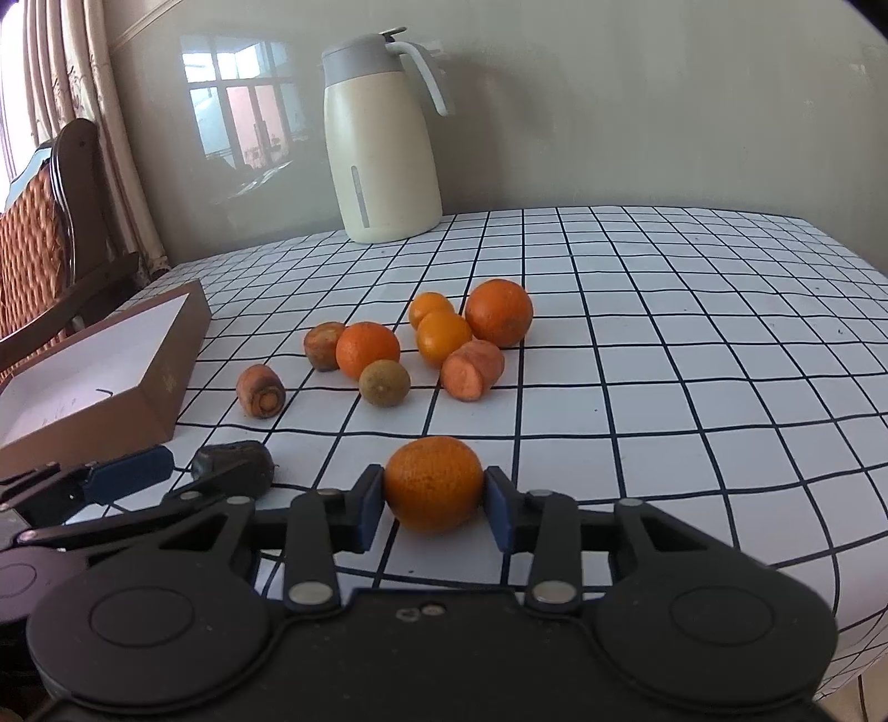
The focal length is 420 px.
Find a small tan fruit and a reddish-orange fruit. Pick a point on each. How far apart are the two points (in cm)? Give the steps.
Small tan fruit: pixel (383, 384), depth ≈ 22.1 cm
Reddish-orange fruit: pixel (498, 306), depth ≈ 24.1 cm
Offset across the image ≈ 7.9 cm
Depth offset = 24.1 - 22.1 = 2.0 cm
Total distance = √(offset across the image² + depth offset²) = √(7.9² + 2.0²) = 8.1 cm
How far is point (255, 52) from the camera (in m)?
0.47
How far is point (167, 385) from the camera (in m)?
0.26
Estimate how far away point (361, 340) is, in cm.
24.2
